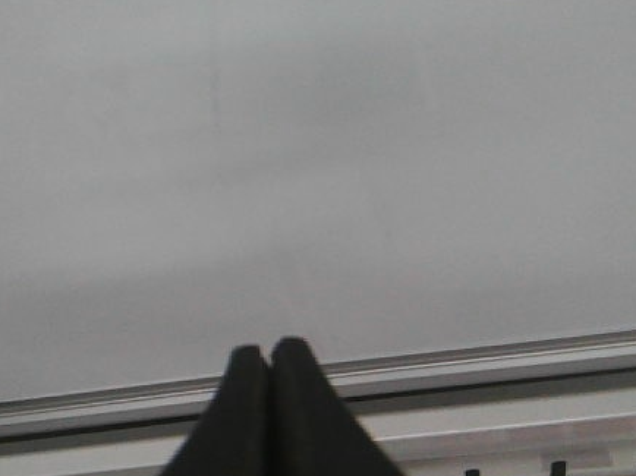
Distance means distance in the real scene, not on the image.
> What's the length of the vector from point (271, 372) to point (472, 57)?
about 12.2 cm
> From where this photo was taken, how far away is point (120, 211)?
about 22.3 cm
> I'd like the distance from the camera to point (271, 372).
about 10.1 cm
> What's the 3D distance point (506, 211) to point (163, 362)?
about 14.0 cm
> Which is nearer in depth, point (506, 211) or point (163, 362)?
point (506, 211)
